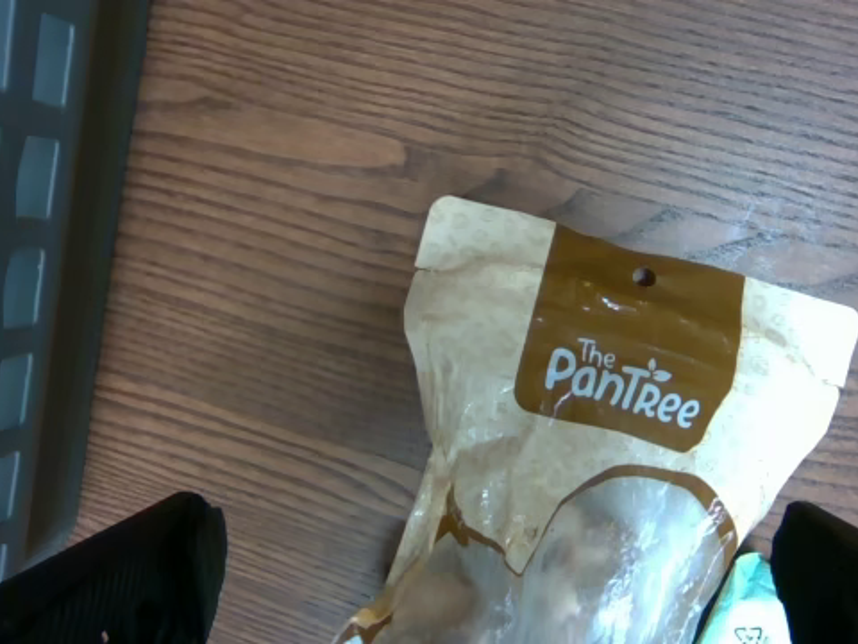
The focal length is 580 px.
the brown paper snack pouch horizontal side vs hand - Right.
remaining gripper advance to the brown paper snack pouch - 88 millimeters.
